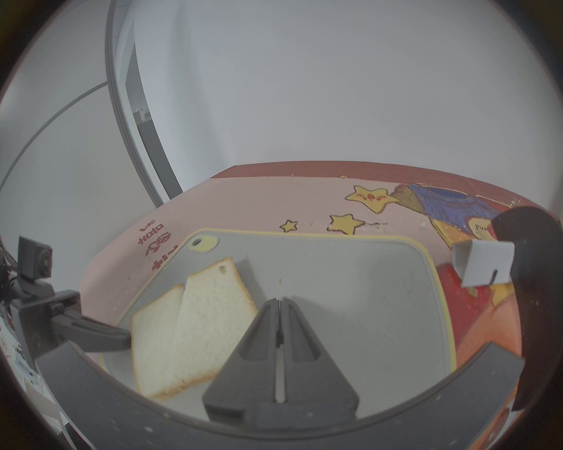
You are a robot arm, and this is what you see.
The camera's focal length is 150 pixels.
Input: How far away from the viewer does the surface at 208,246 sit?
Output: 6 inches
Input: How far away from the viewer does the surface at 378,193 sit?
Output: 7 inches
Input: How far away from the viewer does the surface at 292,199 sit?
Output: 8 inches
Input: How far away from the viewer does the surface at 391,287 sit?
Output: 3 inches
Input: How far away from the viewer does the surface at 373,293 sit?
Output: 3 inches
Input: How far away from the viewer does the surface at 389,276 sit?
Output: 3 inches
